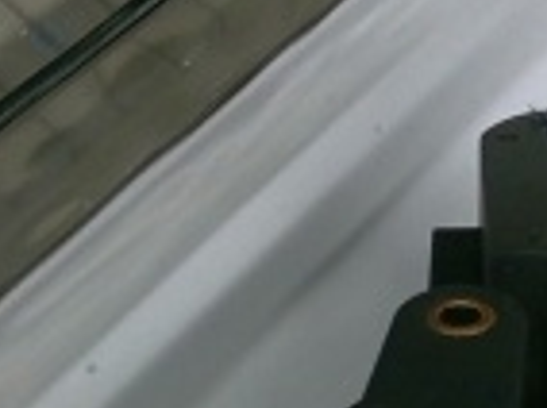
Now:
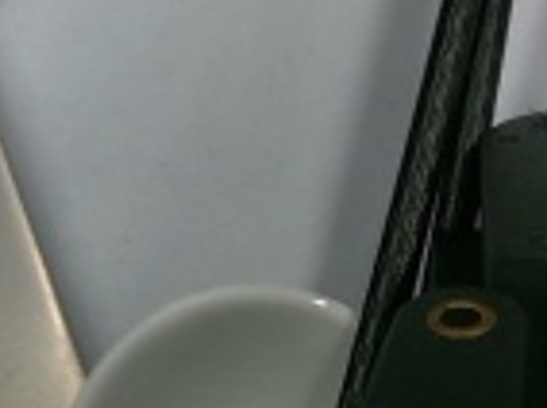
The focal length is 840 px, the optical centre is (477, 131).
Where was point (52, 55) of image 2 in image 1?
out of view
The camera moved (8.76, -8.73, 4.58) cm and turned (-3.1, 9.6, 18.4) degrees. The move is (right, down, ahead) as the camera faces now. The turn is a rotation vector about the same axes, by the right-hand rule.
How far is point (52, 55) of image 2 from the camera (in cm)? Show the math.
In image 1: out of view, so can't triangulate
Depth by eye ≈ 12.8 cm
